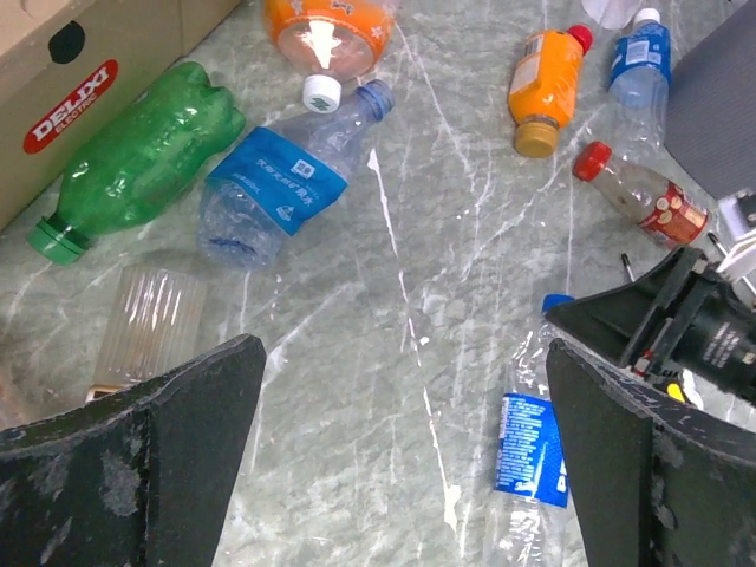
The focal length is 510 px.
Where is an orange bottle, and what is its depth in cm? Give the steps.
Position in the image: (545, 79)
Endpoints: (526, 156), (560, 32)
Size in pixels = sqrt((560 - 526)^2 + (156 - 32)^2) = 129 px
True size ≈ 12.4 cm
Depth = focal length * true size / size in pixels = 510 * 12.4 / 129 = 49.0 cm
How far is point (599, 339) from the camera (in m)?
0.391
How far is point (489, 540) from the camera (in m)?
0.411
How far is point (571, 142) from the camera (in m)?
0.550
